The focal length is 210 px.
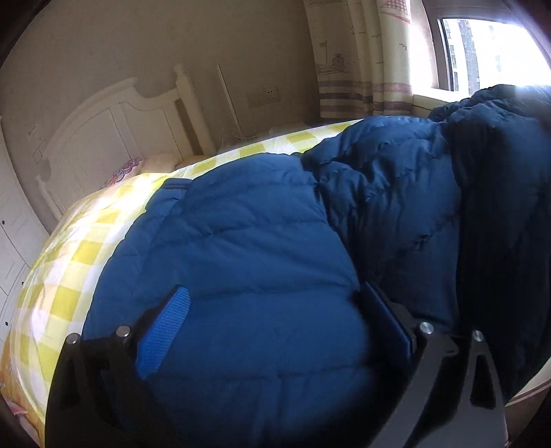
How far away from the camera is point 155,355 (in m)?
0.065

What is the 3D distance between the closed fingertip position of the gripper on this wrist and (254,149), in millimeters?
401

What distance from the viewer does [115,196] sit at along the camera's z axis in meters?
0.412

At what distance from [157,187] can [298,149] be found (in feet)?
1.097

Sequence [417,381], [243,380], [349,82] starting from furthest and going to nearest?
1. [349,82]
2. [243,380]
3. [417,381]

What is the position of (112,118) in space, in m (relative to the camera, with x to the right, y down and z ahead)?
(-0.959, -0.629, 0.854)

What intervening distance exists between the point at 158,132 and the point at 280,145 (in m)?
0.934

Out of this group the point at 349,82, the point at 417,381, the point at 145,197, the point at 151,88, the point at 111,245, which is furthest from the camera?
the point at 151,88

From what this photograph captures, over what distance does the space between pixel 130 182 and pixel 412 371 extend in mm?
626

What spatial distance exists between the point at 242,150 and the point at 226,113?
2.434 ft

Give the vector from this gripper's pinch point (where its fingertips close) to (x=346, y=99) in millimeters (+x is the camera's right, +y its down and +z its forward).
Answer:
(317, -593, 651)

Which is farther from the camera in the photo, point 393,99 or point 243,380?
point 393,99

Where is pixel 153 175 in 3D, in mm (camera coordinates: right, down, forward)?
(-338, -139, 514)

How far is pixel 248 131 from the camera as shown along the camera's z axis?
3.716 ft

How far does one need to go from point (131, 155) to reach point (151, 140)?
0.169m

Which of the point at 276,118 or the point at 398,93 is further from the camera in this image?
the point at 276,118

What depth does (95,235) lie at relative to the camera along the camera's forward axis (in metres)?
0.305

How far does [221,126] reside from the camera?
3.557 ft

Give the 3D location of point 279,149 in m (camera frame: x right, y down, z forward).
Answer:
(0.010, -0.158, 0.425)

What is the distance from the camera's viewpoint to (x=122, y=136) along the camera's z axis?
0.941 m

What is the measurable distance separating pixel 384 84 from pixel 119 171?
115.8 cm

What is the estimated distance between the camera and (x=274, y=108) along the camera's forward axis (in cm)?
108.1

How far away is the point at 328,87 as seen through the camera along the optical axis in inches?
31.02

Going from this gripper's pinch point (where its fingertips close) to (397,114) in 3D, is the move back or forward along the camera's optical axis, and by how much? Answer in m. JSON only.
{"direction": "forward", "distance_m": 0.367}

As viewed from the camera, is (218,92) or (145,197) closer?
(145,197)

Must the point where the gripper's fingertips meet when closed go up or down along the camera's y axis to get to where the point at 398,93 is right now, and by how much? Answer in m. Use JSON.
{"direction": "up", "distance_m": 0.418}

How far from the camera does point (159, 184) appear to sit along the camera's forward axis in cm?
45.0
